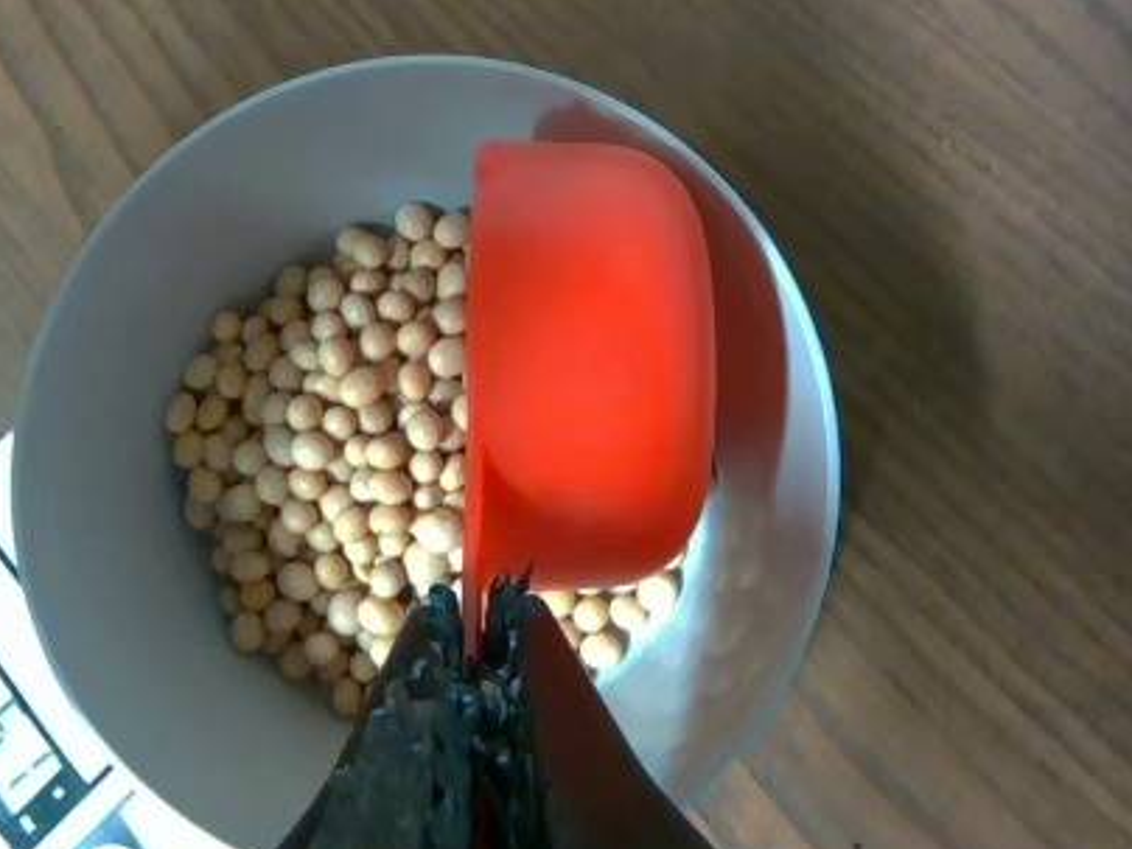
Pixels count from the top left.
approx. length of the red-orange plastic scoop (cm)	5.6
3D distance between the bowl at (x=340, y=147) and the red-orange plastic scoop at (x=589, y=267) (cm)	6.0
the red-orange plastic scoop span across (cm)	3.0
